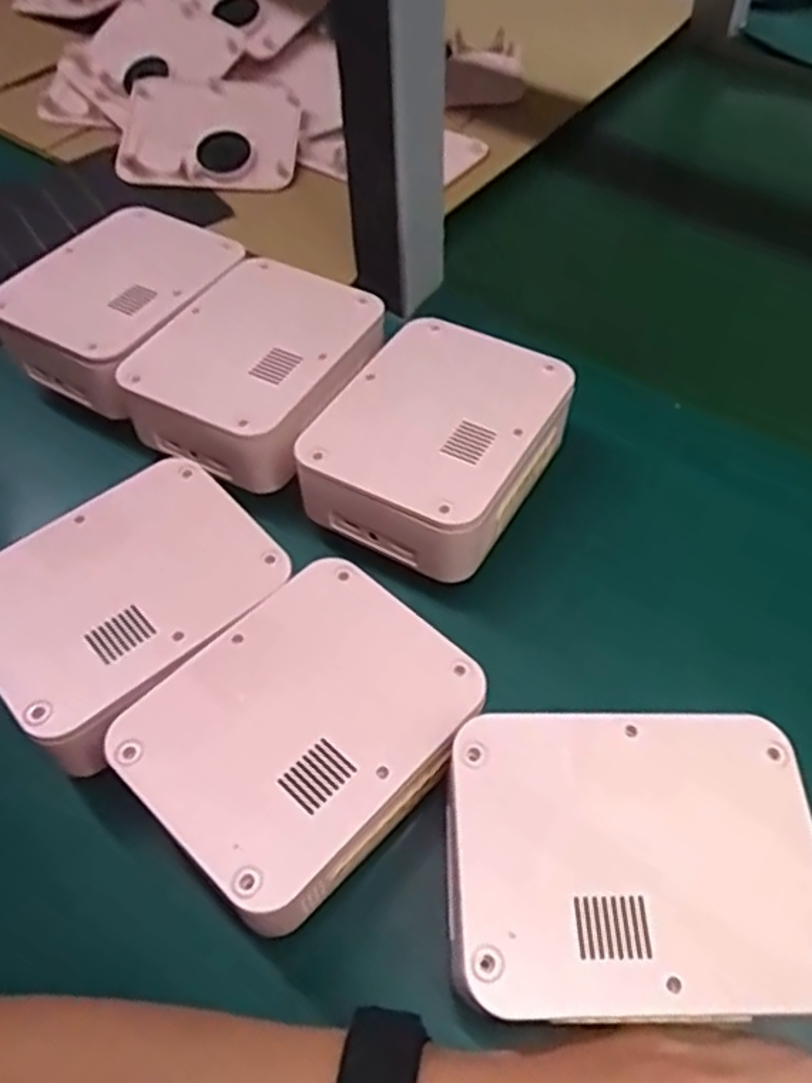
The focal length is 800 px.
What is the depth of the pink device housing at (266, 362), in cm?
43.4
